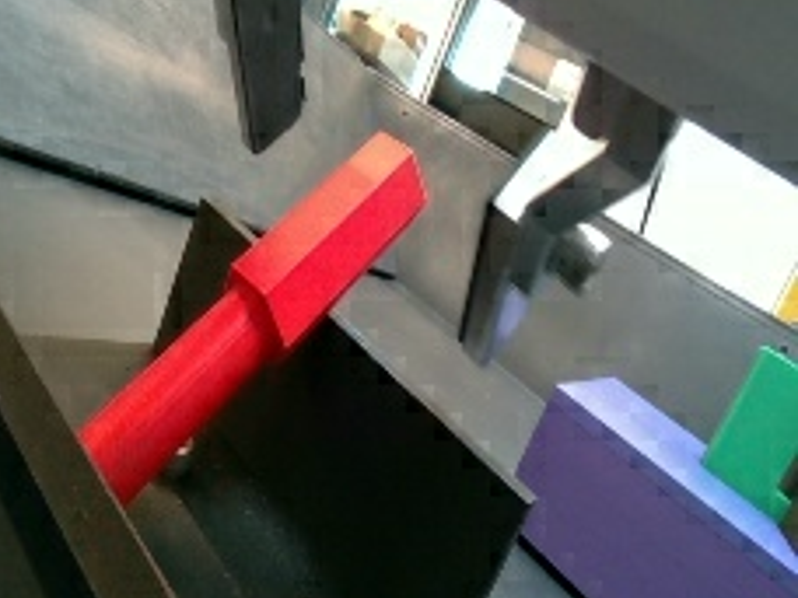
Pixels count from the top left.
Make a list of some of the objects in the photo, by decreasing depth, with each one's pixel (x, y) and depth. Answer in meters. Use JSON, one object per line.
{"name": "green block", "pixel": [754, 445], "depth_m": 0.272}
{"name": "red plastic peg", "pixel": [274, 295], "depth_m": 0.123}

